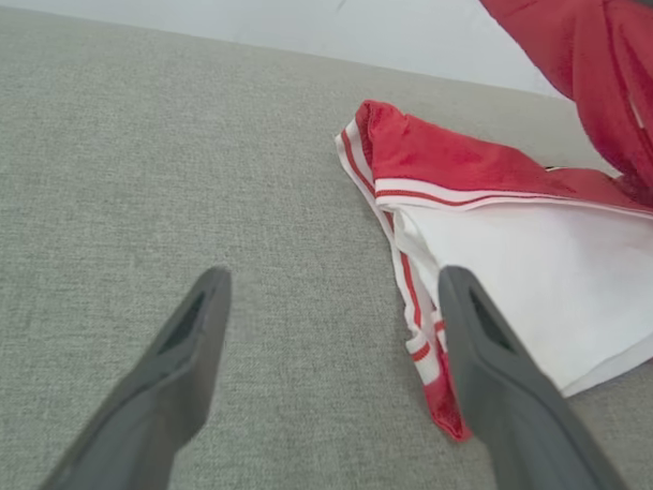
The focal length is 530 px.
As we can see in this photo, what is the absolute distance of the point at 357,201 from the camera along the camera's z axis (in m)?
0.263

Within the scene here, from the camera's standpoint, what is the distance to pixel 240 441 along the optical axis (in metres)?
0.166

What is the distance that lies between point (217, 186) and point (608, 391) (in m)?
0.190

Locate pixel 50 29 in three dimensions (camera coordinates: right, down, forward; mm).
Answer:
(-182, -143, 343)

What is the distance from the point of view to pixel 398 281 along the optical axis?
0.228 m

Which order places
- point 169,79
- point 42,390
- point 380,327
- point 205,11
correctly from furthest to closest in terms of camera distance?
point 205,11
point 169,79
point 380,327
point 42,390

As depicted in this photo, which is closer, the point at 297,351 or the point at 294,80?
the point at 297,351

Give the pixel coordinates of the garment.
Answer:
(553,256)

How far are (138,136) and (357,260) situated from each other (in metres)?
0.123

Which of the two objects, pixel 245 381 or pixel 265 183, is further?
pixel 265 183

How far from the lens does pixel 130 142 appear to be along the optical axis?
25.1cm

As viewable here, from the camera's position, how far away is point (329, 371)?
0.623 ft

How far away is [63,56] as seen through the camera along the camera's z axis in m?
0.310

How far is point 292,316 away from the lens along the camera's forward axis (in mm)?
202

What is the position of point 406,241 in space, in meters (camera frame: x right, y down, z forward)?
(0.036, -0.002, 0.235)

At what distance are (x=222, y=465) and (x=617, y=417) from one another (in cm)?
15.4

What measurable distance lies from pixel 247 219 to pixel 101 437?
0.169 metres

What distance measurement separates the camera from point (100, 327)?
0.178 meters
